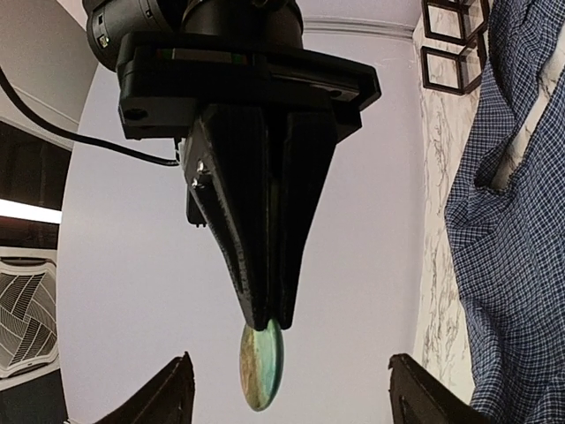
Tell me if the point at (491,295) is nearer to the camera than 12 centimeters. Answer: No
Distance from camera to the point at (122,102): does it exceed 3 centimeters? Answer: Yes
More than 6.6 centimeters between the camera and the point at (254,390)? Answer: Yes
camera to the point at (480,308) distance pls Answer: About 26.6 centimeters
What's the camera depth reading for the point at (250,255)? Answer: About 9.4 centimeters
